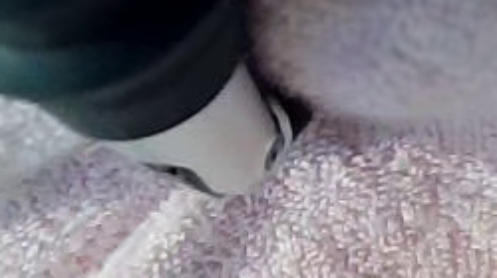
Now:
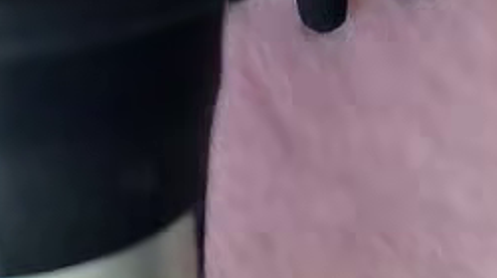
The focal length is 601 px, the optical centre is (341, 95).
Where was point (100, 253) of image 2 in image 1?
on the gripper
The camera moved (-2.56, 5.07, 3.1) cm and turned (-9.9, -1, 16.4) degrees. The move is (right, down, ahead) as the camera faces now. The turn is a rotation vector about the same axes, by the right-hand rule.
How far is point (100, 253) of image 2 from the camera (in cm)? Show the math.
Match in image 1: it moves with the camera, so can't triangulate
Depth by eye: about 6.0 cm
